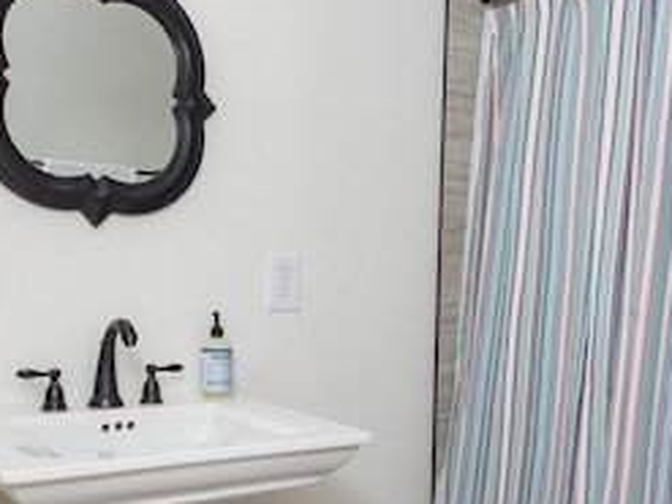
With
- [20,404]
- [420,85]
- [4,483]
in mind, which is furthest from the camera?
[420,85]

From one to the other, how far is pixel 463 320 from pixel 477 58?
0.71m

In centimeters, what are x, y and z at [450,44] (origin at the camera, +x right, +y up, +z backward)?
(30, 54, -237)

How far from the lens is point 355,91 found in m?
2.19

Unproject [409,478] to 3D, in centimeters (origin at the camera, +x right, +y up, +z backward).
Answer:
(20, -63, -229)

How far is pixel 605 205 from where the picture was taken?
6.54 ft

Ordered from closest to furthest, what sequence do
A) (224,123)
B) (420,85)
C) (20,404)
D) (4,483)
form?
(4,483) → (20,404) → (224,123) → (420,85)

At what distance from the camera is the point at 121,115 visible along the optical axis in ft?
5.99

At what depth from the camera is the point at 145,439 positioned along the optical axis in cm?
171

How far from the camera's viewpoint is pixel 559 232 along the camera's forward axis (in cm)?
209

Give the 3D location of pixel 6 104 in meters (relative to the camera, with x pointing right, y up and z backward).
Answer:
(-0.64, 0.28, -1.68)

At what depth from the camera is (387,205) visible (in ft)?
7.39

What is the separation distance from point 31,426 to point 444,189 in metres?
1.29

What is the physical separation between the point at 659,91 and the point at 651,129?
0.08 meters

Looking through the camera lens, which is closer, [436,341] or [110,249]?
[110,249]

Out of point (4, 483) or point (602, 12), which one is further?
point (602, 12)

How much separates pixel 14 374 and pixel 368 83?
1128 millimetres

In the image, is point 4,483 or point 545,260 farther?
point 545,260

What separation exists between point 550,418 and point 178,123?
3.68ft

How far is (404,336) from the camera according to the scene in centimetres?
228

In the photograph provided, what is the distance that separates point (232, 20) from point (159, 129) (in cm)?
32

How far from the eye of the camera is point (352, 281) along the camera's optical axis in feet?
7.16

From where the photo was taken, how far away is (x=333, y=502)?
213cm
